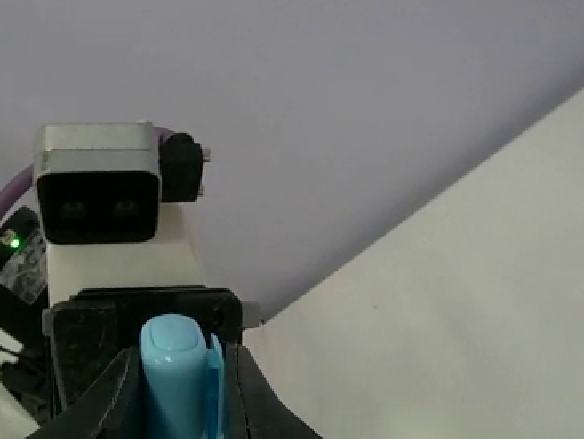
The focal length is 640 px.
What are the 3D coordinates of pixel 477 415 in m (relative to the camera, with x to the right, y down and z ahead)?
(0.128, 0.136, 0.446)

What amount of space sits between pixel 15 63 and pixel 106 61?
87 millimetres

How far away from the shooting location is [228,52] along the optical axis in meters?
0.633

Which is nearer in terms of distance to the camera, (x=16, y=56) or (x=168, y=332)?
(x=168, y=332)

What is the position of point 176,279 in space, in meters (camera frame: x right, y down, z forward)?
(-0.041, 0.021, 0.223)

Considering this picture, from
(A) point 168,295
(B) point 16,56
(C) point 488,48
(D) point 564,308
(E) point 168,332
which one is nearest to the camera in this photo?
(E) point 168,332

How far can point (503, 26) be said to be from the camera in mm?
657

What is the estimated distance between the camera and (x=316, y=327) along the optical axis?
0.647 m

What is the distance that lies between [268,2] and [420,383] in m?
0.374

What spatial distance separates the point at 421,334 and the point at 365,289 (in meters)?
0.111

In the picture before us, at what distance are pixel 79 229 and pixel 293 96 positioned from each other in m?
0.464

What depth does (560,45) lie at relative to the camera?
0.672m

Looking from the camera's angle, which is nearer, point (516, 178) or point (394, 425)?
point (394, 425)

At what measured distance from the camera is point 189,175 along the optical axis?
228mm

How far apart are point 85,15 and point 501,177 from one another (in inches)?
16.70

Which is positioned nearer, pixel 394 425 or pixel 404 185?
pixel 394 425

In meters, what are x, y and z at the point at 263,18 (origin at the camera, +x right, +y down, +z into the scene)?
(-0.029, -0.190, 0.624)

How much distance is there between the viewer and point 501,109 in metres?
0.693

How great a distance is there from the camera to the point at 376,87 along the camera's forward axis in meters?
0.668

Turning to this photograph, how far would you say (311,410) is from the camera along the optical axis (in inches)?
21.87

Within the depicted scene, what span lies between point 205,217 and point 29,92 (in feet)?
0.740

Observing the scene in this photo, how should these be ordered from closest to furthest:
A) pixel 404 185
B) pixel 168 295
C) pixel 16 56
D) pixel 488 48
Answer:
pixel 168 295, pixel 16 56, pixel 488 48, pixel 404 185

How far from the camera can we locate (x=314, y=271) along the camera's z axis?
29.60 inches
